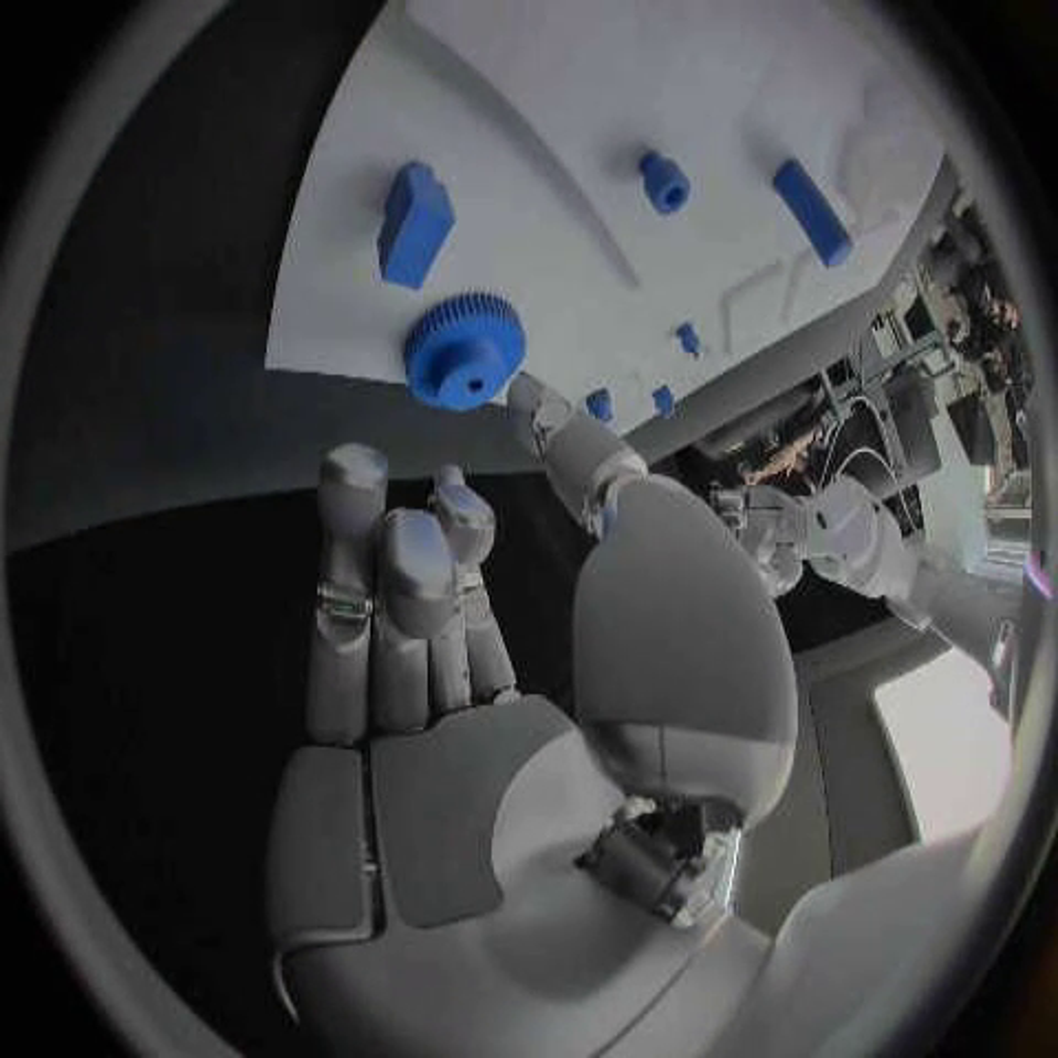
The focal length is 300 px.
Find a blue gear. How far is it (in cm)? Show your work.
Position in the image: (463, 351)
Edges: (465, 294), (465, 408)
Size in the image = 408 − 294 = 114 px
Actual size ≈ 4.7 cm
Distance = focal length × actual size / size in the image = 300 × 4.7 / 114 = 12.4 cm
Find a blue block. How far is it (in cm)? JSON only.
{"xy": [415, 223], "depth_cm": 5.5}
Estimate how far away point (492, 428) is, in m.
0.252
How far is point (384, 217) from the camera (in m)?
0.069
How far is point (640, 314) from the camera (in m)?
0.158
